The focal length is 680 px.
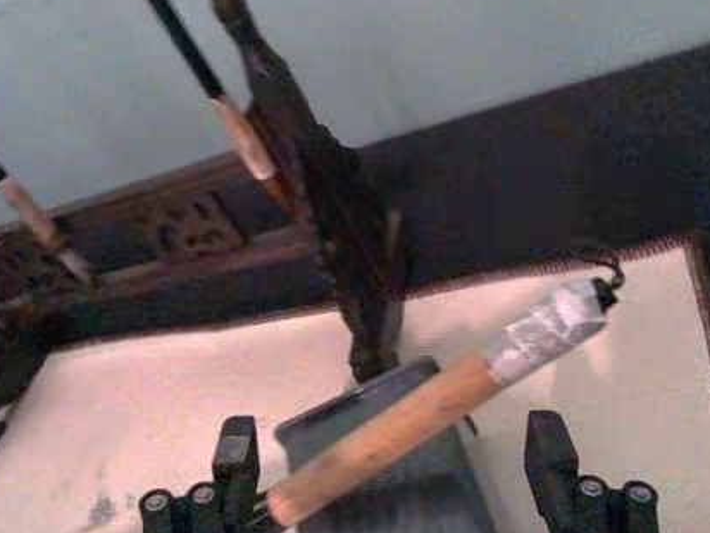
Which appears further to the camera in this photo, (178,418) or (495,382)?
(178,418)

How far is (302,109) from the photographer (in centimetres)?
26.3

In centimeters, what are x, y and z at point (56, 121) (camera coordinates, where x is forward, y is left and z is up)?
(50.1, 22.4, 10.9)

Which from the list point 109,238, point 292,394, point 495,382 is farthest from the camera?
point 109,238

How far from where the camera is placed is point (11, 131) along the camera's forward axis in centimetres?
51.6

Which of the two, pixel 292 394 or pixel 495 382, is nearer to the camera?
pixel 495 382

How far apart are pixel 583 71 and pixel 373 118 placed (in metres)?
0.14

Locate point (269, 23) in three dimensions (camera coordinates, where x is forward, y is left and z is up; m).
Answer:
(0.416, 0.053, 0.152)

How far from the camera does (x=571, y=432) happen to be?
0.805ft

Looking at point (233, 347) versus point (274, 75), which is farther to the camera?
point (233, 347)

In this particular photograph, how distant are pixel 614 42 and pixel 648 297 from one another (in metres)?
0.19

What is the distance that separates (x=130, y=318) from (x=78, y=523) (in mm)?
138

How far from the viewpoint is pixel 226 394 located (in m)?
0.34

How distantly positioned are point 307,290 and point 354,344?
8.7 cm

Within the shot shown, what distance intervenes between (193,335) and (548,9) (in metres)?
0.28

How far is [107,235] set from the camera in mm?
370

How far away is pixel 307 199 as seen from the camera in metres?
0.27

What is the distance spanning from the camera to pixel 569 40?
0.39m

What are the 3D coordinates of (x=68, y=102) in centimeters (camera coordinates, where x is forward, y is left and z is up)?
(48.7, 20.9, 12.0)

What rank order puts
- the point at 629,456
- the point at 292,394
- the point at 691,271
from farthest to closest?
the point at 292,394 > the point at 691,271 > the point at 629,456

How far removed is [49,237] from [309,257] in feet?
0.46

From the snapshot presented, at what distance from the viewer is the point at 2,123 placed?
51.2 centimetres

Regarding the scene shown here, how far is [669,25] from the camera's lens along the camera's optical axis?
1.229 ft
